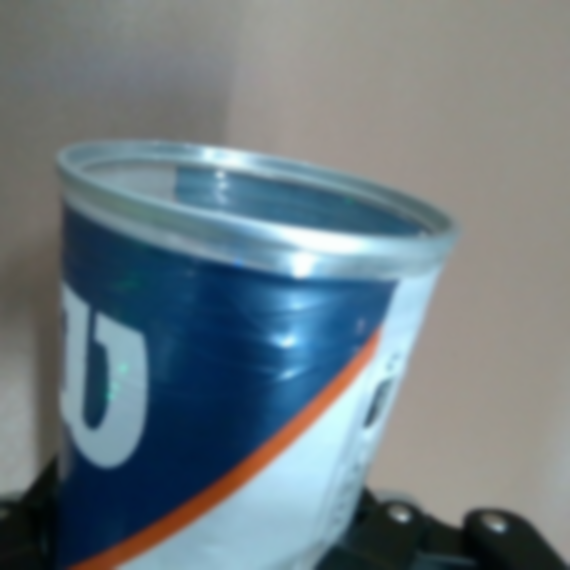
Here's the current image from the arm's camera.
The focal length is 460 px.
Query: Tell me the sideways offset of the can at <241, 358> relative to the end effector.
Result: right by 1.2 cm
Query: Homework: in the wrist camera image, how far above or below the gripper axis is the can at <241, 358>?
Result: up by 5.5 cm
